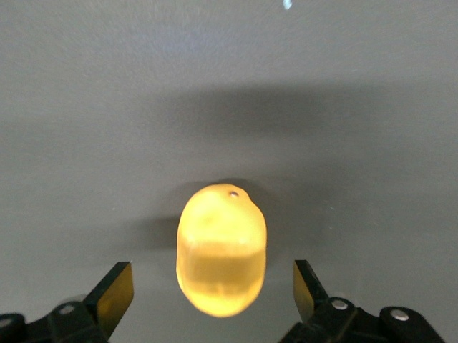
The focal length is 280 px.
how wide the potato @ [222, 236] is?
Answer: 0.054 m
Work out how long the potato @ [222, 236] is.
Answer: 0.084 m
